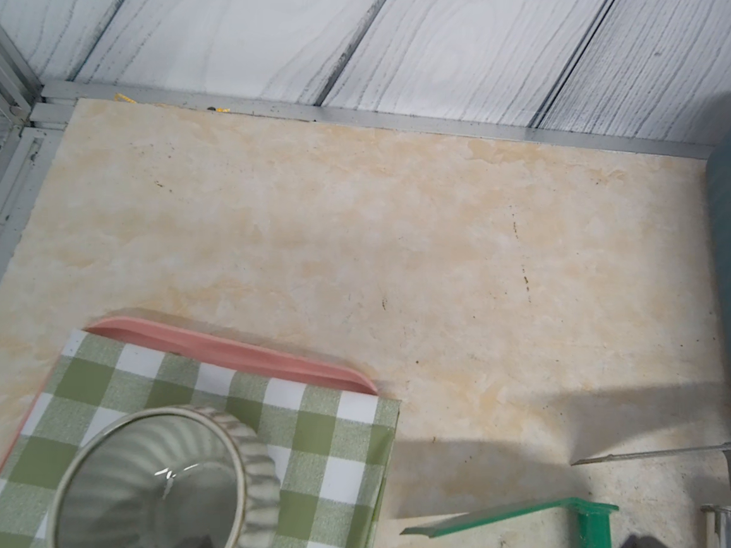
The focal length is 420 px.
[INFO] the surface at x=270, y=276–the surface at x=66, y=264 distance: 15.2 centimeters
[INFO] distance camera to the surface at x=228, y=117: 42.2 centimeters
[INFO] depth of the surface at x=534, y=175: 40.6 centimeters
